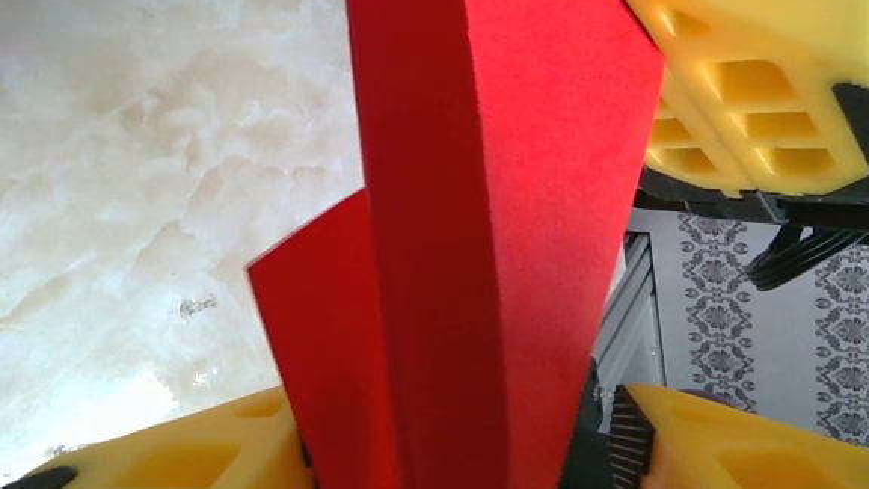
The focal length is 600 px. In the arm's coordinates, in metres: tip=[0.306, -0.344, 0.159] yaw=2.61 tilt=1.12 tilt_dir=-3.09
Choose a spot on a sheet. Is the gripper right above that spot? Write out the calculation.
Sheet: at (483, 204)
Where the gripper would land: (38, 330)
Error right in the image ≈ -0.032 m (as if seen from straight overhead; perspective puts the point's pixel right of the landing spot)
Error up in the image ≈ 0.031 m
Image right, in the arm's axes = (cos(yaw), sin(yaw)) = (cos(2.61), sin(2.61)) = (-0.862, 0.507)
Image up, in the arm's axes = (-sin(yaw), cos(yaw)) = (-0.507, -0.862)
Move = error right × image right + error up × image up = -0.032 × (-0.862, 0.507) + 0.031 × (-0.507, -0.862) = (0.012, -0.043) m
Target = tip + move = (0.306, -0.344) + (0.012, -0.043) = (0.318, -0.387) m
Length of the move = √(0.012² + (-0.043)²) = 0.045 m
Lined up (within 0.02 m)? 0.045 ≥ 0.02, so no
